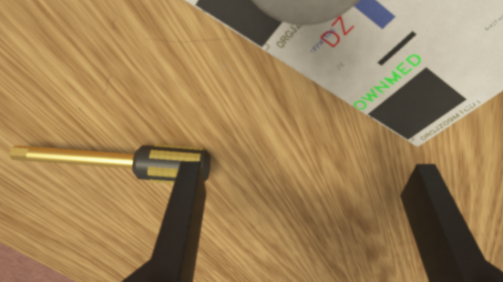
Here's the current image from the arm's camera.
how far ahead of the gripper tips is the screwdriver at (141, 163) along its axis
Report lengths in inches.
1.7 in.
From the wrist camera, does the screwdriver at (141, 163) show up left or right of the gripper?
The screwdriver at (141, 163)? left.
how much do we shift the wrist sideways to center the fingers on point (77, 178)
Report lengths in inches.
5.7 in left or so.
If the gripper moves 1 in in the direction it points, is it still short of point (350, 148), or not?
yes
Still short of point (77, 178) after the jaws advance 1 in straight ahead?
yes
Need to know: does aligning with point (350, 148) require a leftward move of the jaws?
no
